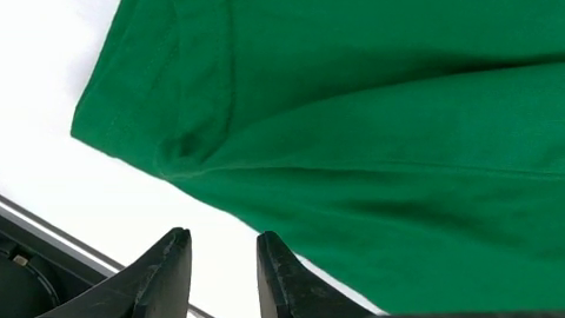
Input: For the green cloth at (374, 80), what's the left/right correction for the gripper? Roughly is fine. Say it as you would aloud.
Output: right by five centimetres
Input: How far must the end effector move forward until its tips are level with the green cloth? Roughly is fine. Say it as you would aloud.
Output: five centimetres
